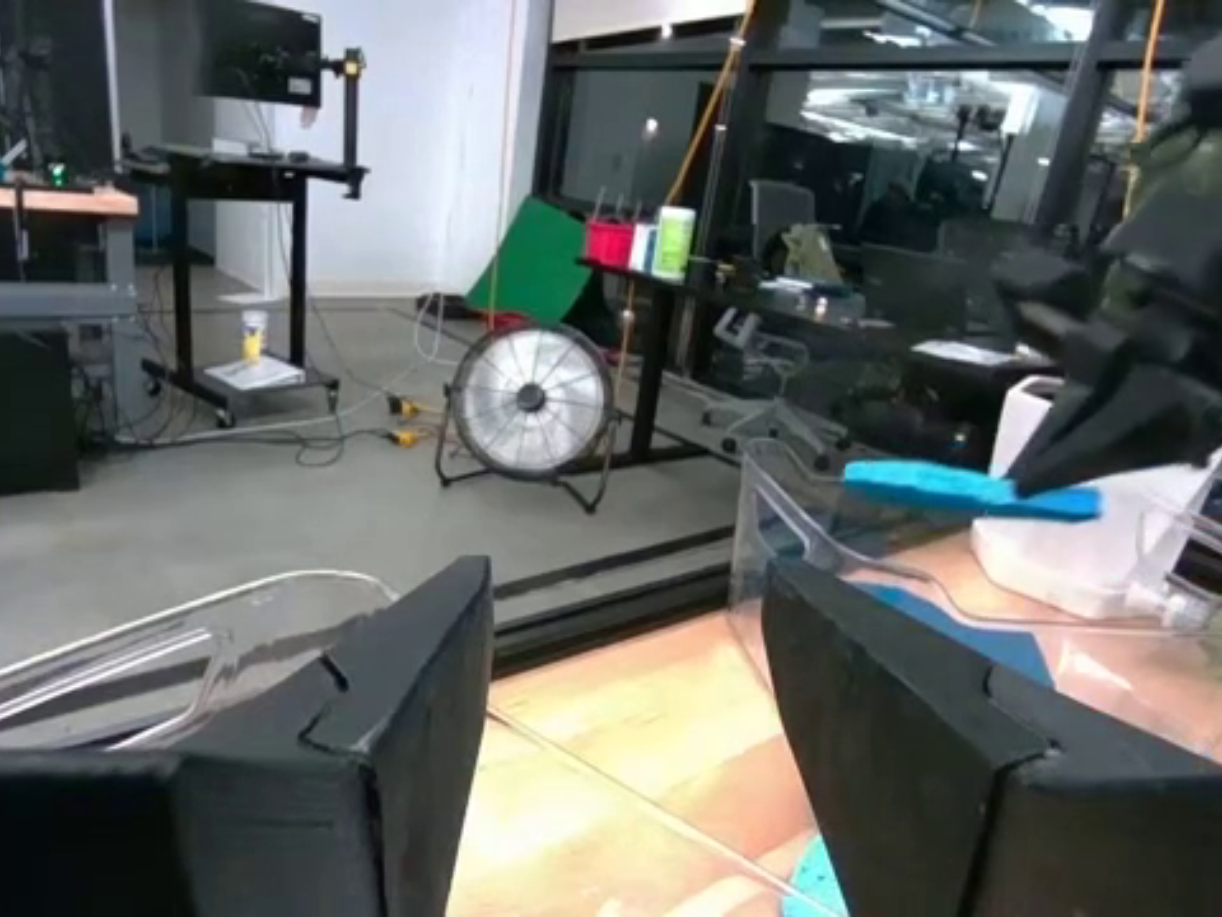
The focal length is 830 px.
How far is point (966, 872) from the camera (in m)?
0.062
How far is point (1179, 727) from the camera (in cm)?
45.2
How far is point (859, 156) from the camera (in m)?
3.354
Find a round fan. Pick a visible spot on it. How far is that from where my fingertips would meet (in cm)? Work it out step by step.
Where the fingertips would meet: at (623, 610), depth ≈ 11.0 cm
Round fan: at (530, 408), depth ≈ 241.1 cm
Ahead = object depth − fingertip depth = 241.1 − 11.0 = 230.1 cm
Right of the fingertips ≈ -5.8 cm
Down from the fingertips ≈ -18.6 cm
Total distance = √(ahead² + right² + down²) = √(230.1² + (-5.8)² + (-18.6)²) = 230.9 cm
